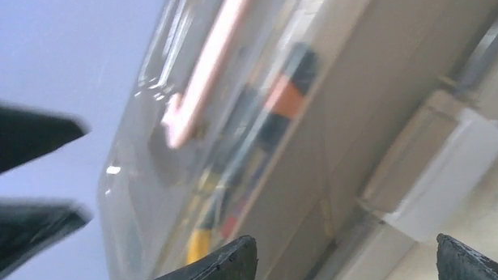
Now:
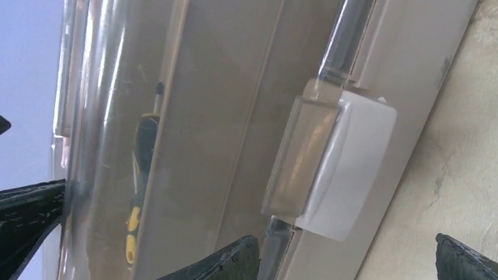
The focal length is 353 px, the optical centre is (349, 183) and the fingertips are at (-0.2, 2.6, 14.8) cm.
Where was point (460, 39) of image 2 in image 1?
out of view
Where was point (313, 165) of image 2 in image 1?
[417, 169]
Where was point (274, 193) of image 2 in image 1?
[375, 190]
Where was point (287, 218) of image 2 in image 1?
[378, 213]
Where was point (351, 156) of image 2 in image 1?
[456, 167]
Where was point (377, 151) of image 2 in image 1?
[480, 167]
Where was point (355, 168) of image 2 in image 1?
[455, 179]
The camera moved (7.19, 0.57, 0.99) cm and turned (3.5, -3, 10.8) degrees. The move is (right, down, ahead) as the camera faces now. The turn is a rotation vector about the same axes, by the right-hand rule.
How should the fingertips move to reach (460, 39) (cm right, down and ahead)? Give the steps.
Same point in image 1: out of view, so can't triangulate
Depth by eye ≈ 25.4 cm
Right of the camera = (x - centre x) * depth / focal length = (460 - 349) * 25.4 / 353 = 8.0 cm
Down from the camera = (y - centre y) * depth / focal length = (39 - 183) * 25.4 / 353 = -10.4 cm
From the fingertips = (right, down, depth) - fingertips = (8.0, -10.4, 25.4) - (-0.2, 2.6, 14.8) = (8.2, -13.0, 10.6) cm
Would closing now pinch that exact spot? no
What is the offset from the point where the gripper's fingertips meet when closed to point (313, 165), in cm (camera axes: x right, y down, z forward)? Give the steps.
Same point in image 1: (417, 169)
Lens distortion: small
With the camera's turn undone = (417, 169) rotated by (-3.5, 3, -10.8) degrees = (434, 176)
Disparity in x = 434 - 313 = 121 px
Pixels from centre = 434 - 349 = 85 px
Depth = (focal length * move right - pixels from centre * move ahead) / disparity = (353 * 7.19 - 85 * 0.99) / 121 = (2538.07 - 84.15) / 121 = 2453.92 / 121 = 20.3 cm
Right of the camera = (x - centre x) * depth / focal length = (313 - 349) * 20.3 / 353 = -2.1 cm
Down from the camera = (y - centre y) * depth / focal length = (165 - 183) * 20.3 / 353 = -1.0 cm
From the fingertips = (right, down, depth) - fingertips = (-2.1, -1.0, 20.3) - (-0.2, 2.6, 14.8) = (-1.9, -3.6, 5.5) cm
Would closing now pinch that exact spot? no
